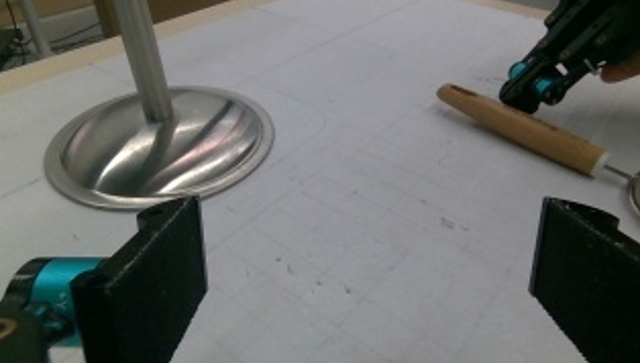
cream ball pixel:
no cream ball in view
range to the surface at (x=514, y=278) (m):
0.22
distance camera to the surface at (x=467, y=78) (m):
0.39
